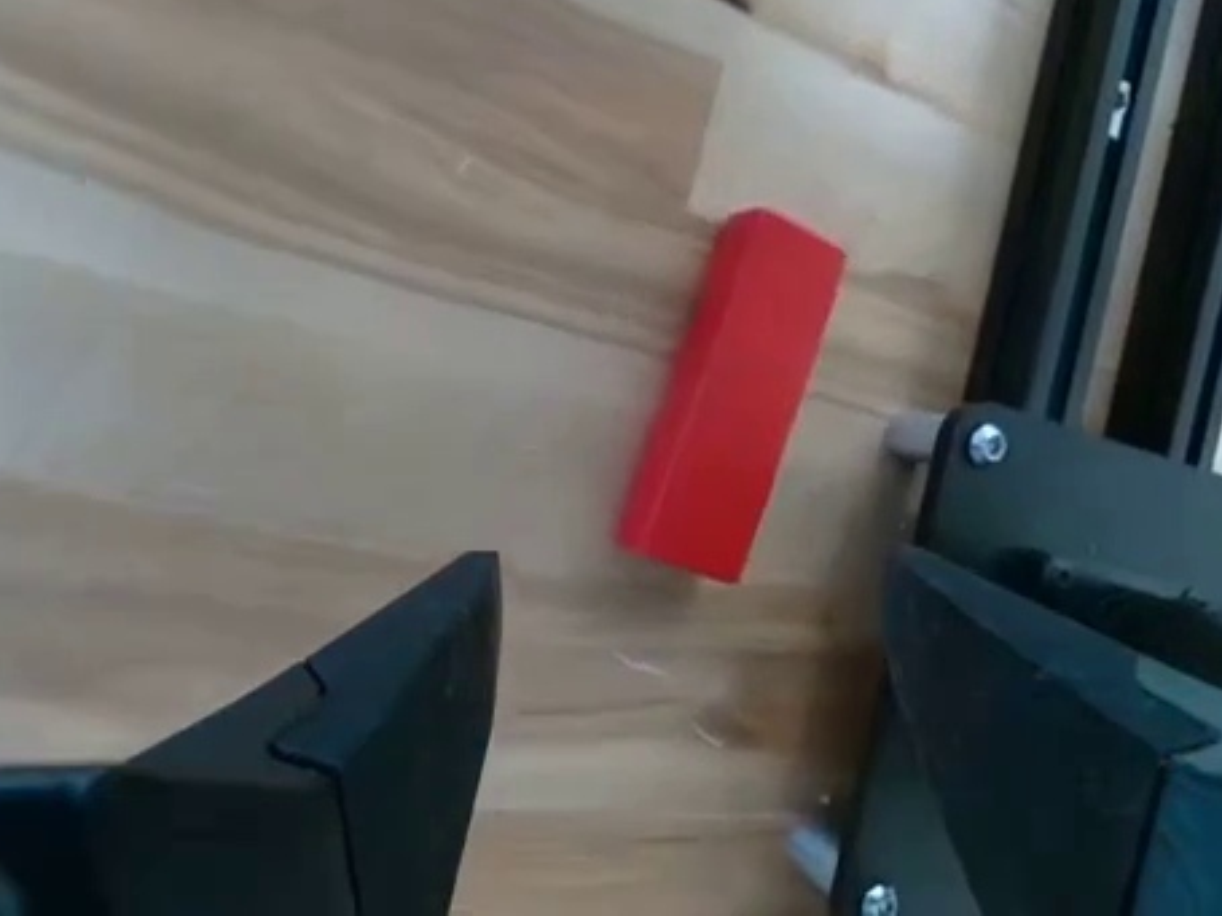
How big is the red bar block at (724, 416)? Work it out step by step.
Real size ≈ 7.7 cm
Endpoints: (674, 566), (792, 220)
Apparent size = √((792 - 674)² + (566 - 220)²) = 366 px
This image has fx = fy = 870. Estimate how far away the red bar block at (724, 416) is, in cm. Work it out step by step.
Depth = focal length · real size / apparent size = 870 · 7.7 / 366 = 18.3 cm
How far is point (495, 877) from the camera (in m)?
0.185
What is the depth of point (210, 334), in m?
0.154
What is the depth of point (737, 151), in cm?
19.3
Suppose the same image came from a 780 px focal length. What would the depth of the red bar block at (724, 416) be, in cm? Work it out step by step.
Depth = focal length · real size / apparent size = 780 · 7.7 / 366 = 16.4 cm
